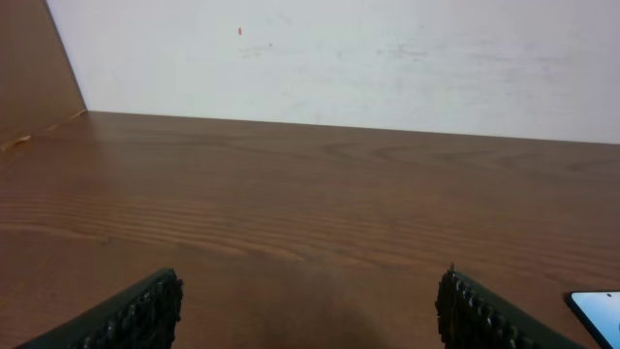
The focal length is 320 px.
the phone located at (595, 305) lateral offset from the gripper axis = right: 24.8 centimeters
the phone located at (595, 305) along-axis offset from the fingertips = 12.5 centimeters
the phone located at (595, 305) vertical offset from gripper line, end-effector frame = down: 15.1 centimeters
